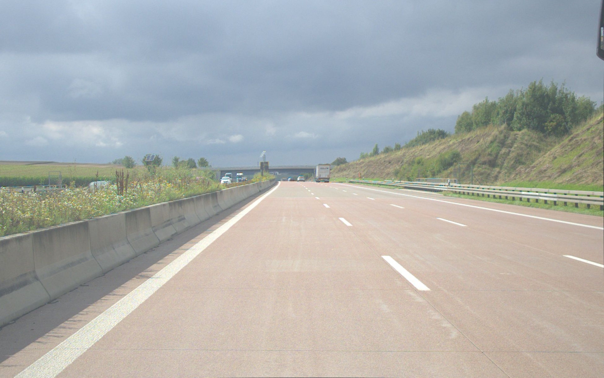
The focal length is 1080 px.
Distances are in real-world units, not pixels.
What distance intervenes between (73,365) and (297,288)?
6248 millimetres

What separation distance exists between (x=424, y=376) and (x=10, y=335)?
4.10 meters

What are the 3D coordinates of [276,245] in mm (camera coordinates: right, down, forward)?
(-508, 1275, 23116)

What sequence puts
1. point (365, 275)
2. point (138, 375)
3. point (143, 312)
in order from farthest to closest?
point (365, 275) > point (143, 312) > point (138, 375)

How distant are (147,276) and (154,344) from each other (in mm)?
6495

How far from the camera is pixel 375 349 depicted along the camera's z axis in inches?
374

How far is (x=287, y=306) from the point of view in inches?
492

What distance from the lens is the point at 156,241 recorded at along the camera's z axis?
21502 millimetres

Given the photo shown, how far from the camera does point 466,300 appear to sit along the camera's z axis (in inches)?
525

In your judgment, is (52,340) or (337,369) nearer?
(337,369)

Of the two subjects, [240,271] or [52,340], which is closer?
[52,340]

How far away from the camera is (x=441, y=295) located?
542 inches

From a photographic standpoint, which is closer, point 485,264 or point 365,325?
point 365,325

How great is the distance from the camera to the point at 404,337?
1028 centimetres

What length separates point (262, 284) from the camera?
14867 mm

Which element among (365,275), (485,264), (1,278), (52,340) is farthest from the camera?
(485,264)

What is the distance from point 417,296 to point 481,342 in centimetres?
375

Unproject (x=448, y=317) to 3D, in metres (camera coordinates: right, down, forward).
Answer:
(1.61, 1.43, 11.69)

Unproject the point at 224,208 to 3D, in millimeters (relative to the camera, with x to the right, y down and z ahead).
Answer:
(-2829, 855, 40345)

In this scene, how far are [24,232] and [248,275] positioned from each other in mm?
4489

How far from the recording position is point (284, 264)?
18.2m

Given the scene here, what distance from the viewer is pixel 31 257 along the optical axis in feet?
39.9

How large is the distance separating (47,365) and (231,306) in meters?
4.07
